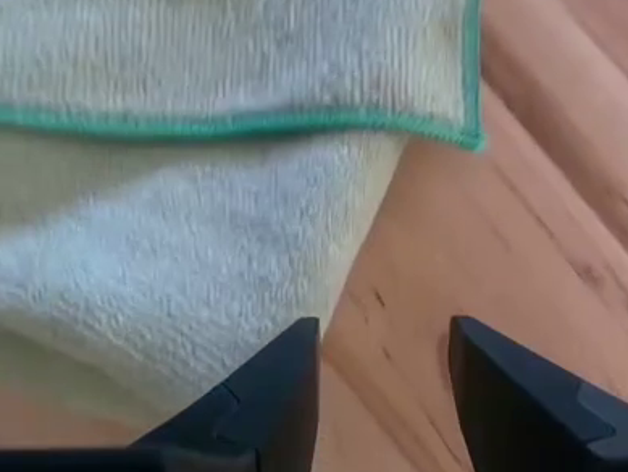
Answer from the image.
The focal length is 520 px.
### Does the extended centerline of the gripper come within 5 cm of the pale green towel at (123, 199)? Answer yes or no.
No.

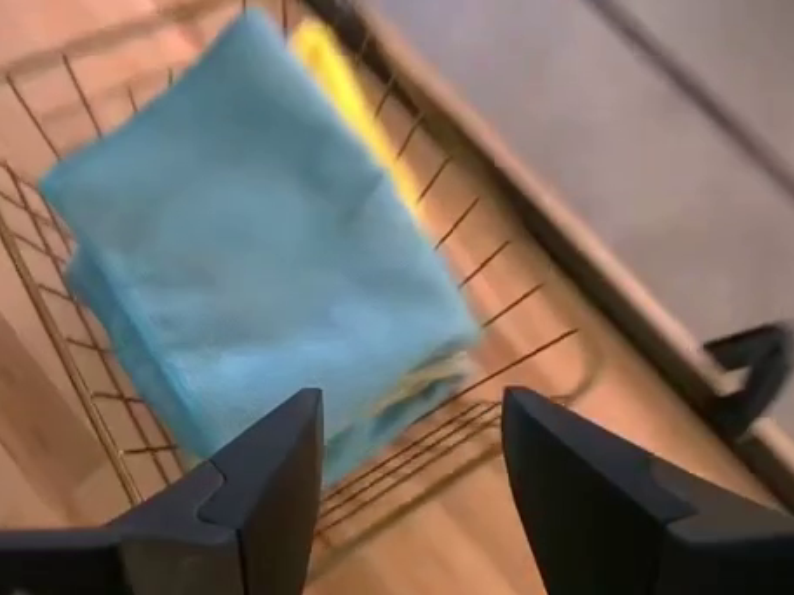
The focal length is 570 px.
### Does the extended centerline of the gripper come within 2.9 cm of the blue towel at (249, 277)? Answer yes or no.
No.

